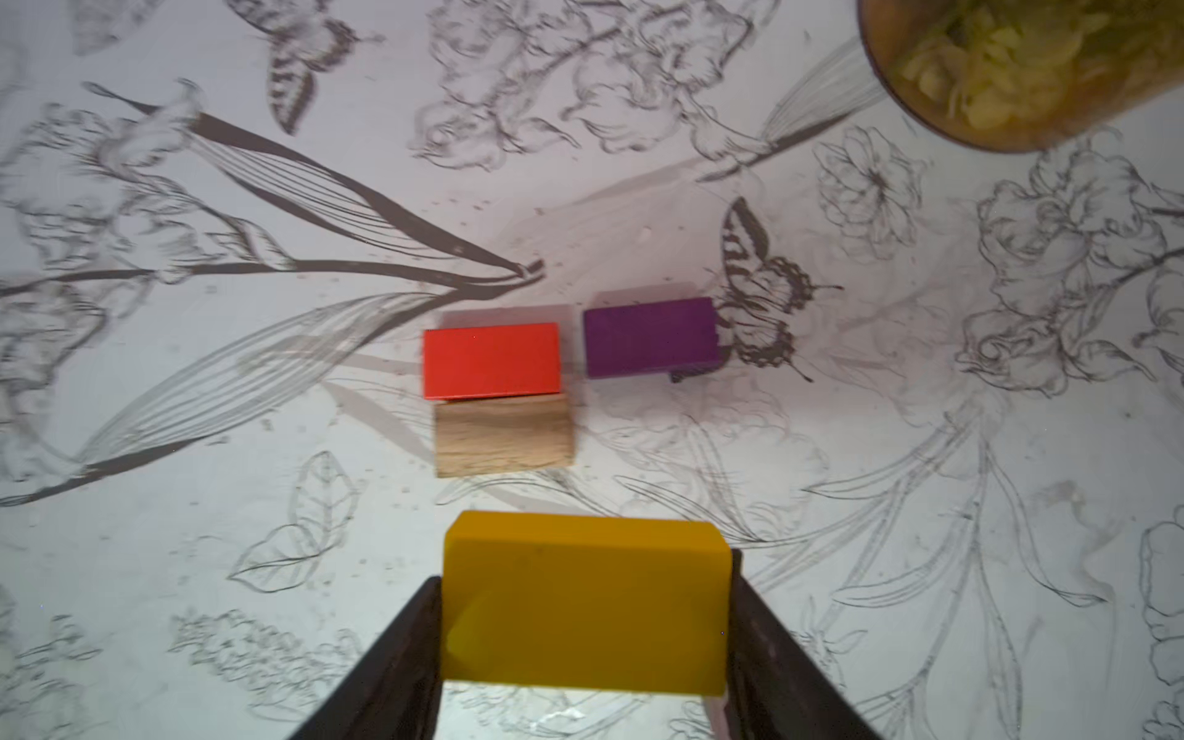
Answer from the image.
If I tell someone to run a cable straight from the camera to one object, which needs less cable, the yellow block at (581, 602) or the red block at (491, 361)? The yellow block.
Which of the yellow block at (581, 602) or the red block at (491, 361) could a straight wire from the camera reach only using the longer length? The red block.
